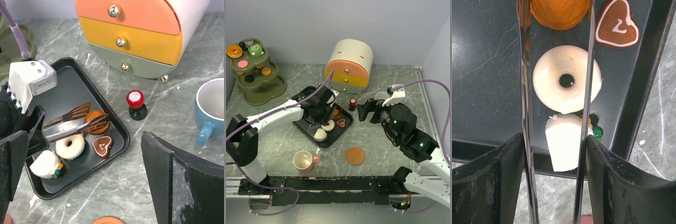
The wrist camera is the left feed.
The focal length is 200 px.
Straight-line distance, the spot at column 93, row 205 to the blue cup @ column 222, row 104?
Answer: About 0.320 m
Depth reading at the blue cup @ column 222, row 104?
Answer: About 0.404 m
the spot at column 114, row 164 vs the spot at column 189, row 194, which is further away
Answer: The spot at column 114, row 164
Work out which of the spot at column 123, row 103 and the spot at column 32, row 49 is closer to the camera.
Answer: The spot at column 123, row 103
How far away does the spot at column 62, row 51 sit from the point where this was shot?
Answer: About 0.635 m
I want to know how far the spot at column 93, row 205 is from the camera.
Answer: About 0.408 m
I need the actual distance from the spot at column 62, row 51 to the spot at column 123, row 103, not the on-screen one.
Answer: About 0.287 m
